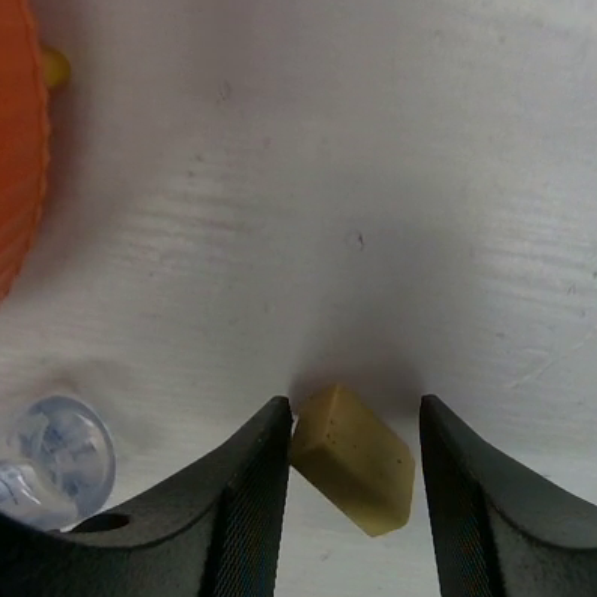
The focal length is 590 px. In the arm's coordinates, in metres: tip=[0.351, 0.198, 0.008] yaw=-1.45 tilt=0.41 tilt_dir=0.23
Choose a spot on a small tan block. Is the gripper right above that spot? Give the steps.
Small tan block: pixel (352, 457)
Spot straight below the gripper: (355, 393)
Offset right in the image ≈ 0.000 m
Offset up in the image ≈ -0.005 m
Image right, in the arm's axes = (cos(yaw), sin(yaw)) = (cos(-1.45), sin(-1.45)) = (0.121, -0.993)
Image up, in the arm's axes = (-sin(yaw), cos(yaw)) = (0.993, 0.121)
Move = offset right · image right + offset up · image up = 0.000 · (0.121, -0.993) + (-0.005) · (0.993, 0.121) = (-0.005, -0.001) m
Goal = tip + move = (0.351, 0.198) + (-0.005, -0.001) = (0.346, 0.197) m
Length of the move = √((-0.005)² + (-0.001)²) = 0.005 m
Lined up (within 0.02 m)? 0.005 < 0.02, so yes
